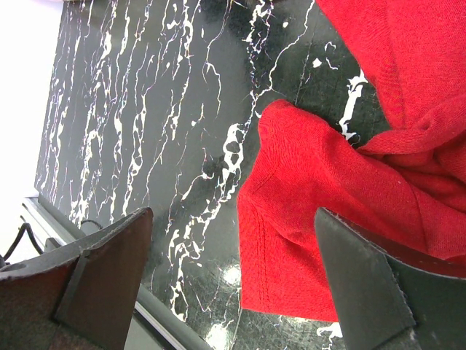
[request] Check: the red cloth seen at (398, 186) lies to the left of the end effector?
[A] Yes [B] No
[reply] [B]
